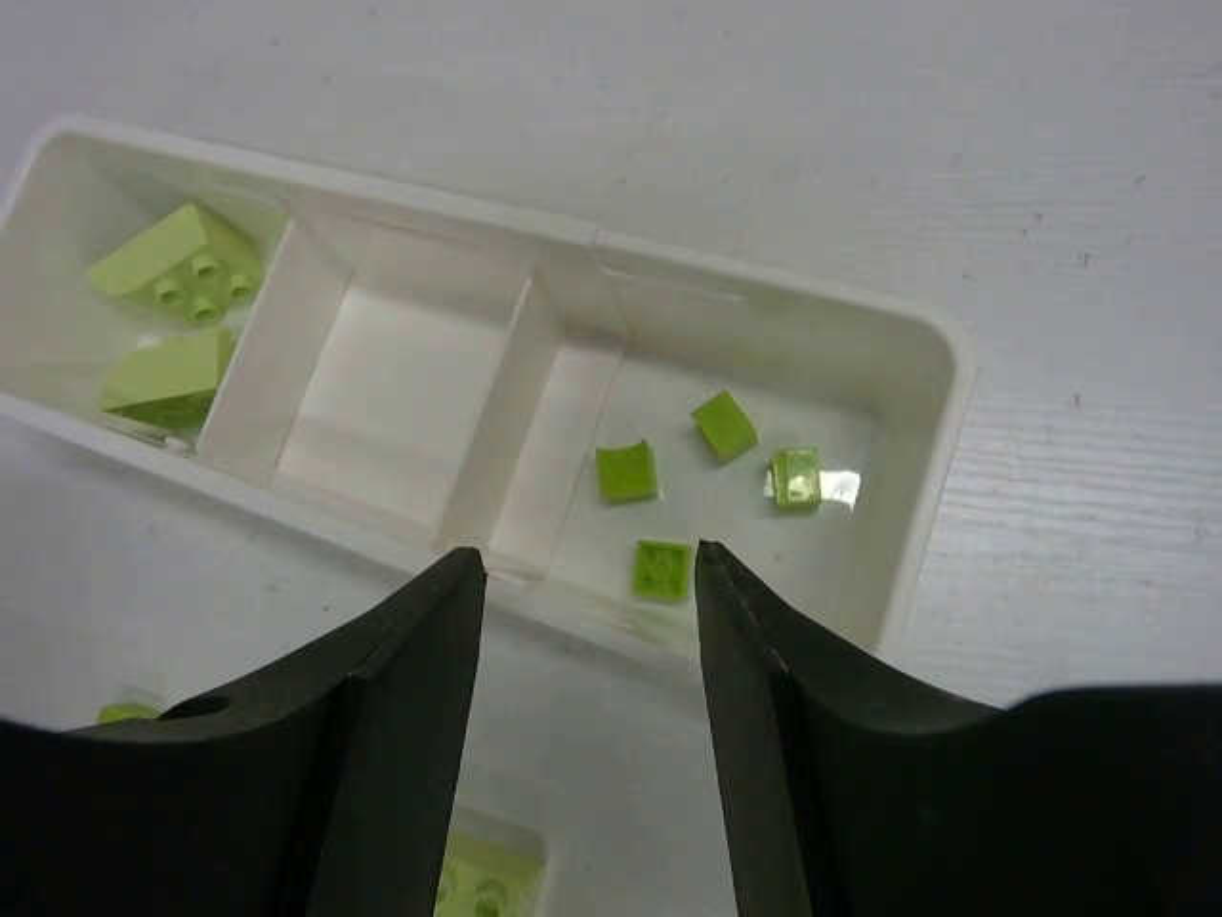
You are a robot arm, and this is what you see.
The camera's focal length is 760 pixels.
1. Does the green brick @ (625, 469) measure less than 3 cm from side to side? Answer yes or no.
Yes
2. Compute the depth of the lime green lego @ (722, 425) in camera coordinates. No need to be exact. Tell me briefly.
Looks like 22 cm.
3. What distance separates the square lime brick @ (663, 564) from the camera? No need to be exact. Tell me briefly.
About 23 cm.
4. Can you estimate how far the square lime brick @ (663, 564) is from the lime green lego @ (722, 425)? No need to be exact. Tell me briefly.
approx 5 cm
5. What's the camera depth reading for the green brick @ (625, 469)? No need to be exact. Tell me briefly.
Looks like 23 cm.
6. The lime green lego @ (722, 425) less wide than 2.9 cm? Answer yes or no.
Yes
